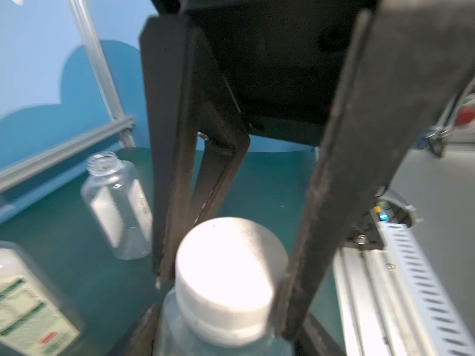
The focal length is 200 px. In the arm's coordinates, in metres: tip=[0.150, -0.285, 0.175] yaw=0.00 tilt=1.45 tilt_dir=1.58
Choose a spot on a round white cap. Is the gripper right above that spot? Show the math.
Round white cap: pixel (227, 271)
Where the gripper would land: (228, 307)
Error right in the picture ≈ 0.003 m
Error up in the picture ≈ -0.010 m, after correcting for the viewing angle (in raw pixels, the point is above the landing spot)
Picture right, in the arm's axes = (cos(yaw), sin(yaw)) = (cos(0.00), sin(0.00)) = (1.000, 0.000)
Picture up, in the arm's axes = (-sin(yaw), cos(yaw)) = (0.000, 1.000)
Move = error right × picture right + error up × picture up = 0.003 × (1.000, 0.000) + (-0.010) × (0.000, 1.000) = (0.003, -0.010) m
Goal = tip + move = (0.150, -0.285) + (0.003, -0.010) = (0.153, -0.295) m
Distance to move = √(0.003² + (-0.010)²) = 0.010 m
Lined up (within 0.02 m)? 0.010 < 0.02, so yes
